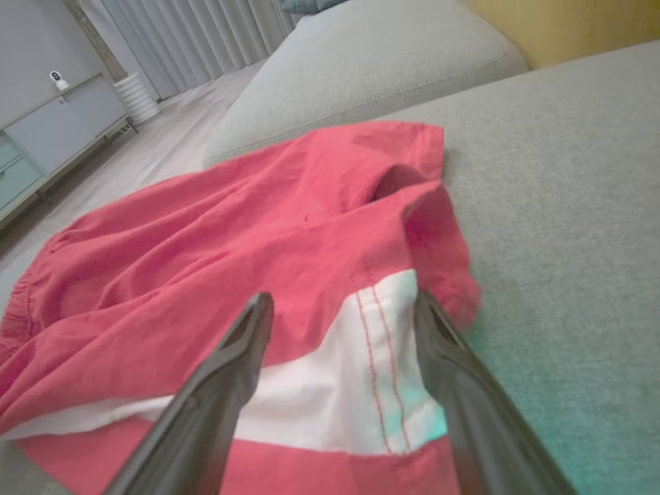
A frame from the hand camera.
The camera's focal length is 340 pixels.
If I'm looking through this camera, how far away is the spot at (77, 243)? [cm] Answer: Approximately 22.7 cm.
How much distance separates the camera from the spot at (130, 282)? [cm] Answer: Approximately 20.1 cm.
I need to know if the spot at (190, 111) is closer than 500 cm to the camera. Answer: Yes.
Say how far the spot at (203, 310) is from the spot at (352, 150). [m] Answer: Approximately 0.117 m.
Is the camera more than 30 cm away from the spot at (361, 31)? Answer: Yes.
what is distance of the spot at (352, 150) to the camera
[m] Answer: Approximately 0.195 m.
